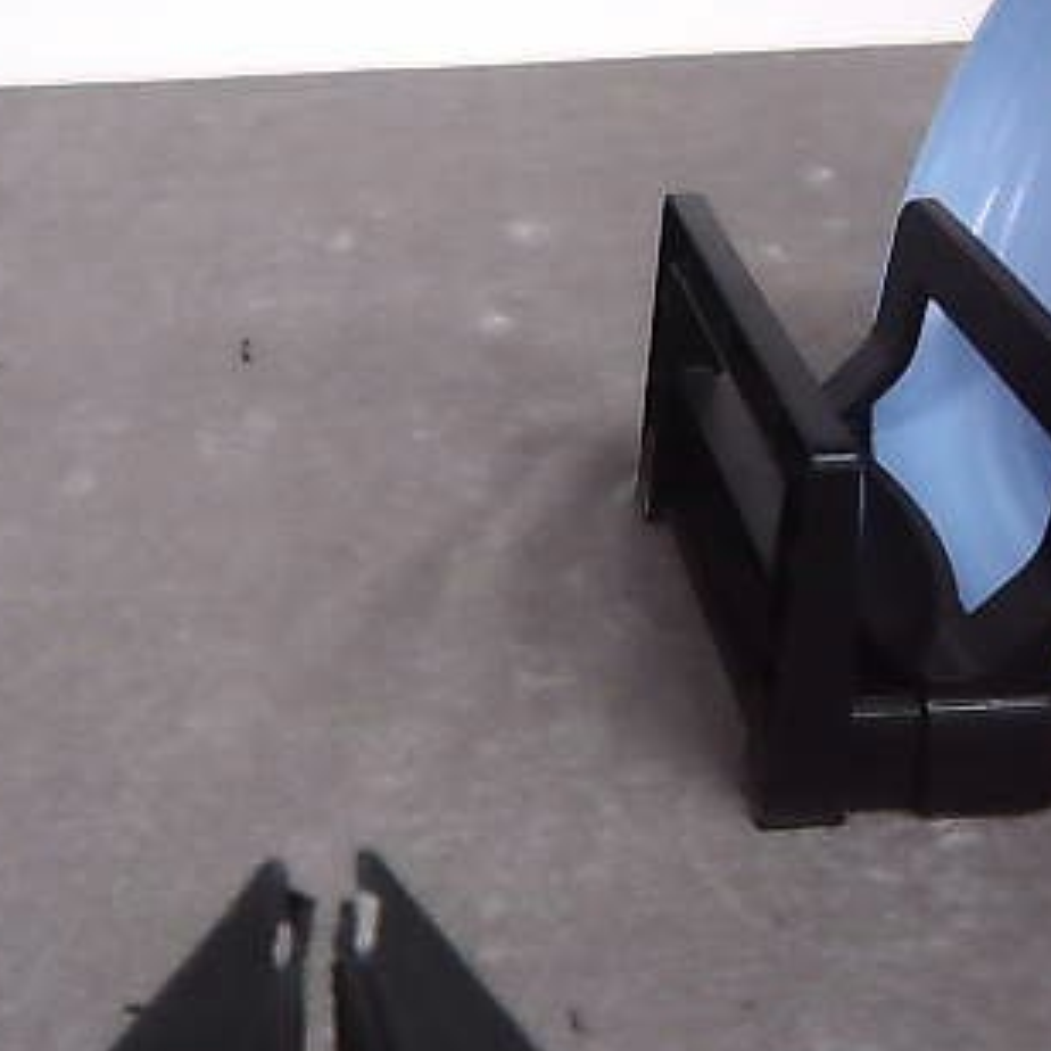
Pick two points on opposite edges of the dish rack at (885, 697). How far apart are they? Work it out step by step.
Physical size ≈ 11.2 cm
Edge pixels: (984, 246), (1017, 811)
Apparent size = √((1017 − 984)² + (811 − 246)²) = 566 px
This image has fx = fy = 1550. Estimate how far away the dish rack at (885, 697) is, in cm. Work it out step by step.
Depth = focal length × physical size / apparent size = 1550 × 11.2 / 566 = 30.7 cm
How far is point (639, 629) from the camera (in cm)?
34.4
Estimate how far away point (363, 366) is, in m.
0.460
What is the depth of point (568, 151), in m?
0.605
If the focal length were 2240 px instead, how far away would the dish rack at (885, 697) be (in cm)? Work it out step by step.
Depth = focal length × physical size / apparent size = 2240 × 11.2 / 566 = 44.3 cm
